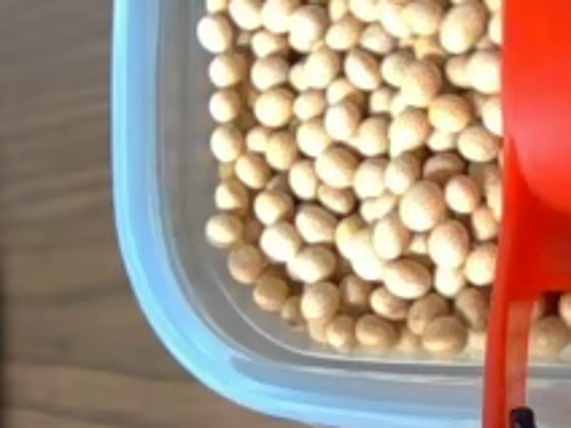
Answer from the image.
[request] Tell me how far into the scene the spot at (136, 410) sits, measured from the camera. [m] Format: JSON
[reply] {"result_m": 0.257}
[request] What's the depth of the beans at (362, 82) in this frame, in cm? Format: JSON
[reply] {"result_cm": 15.1}
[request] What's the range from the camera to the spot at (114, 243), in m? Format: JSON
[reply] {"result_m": 0.268}
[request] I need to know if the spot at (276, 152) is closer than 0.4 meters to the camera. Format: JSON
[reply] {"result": true}
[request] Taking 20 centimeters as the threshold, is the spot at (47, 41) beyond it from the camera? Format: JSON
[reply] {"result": true}
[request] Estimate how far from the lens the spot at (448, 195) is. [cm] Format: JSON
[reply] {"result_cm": 13.9}
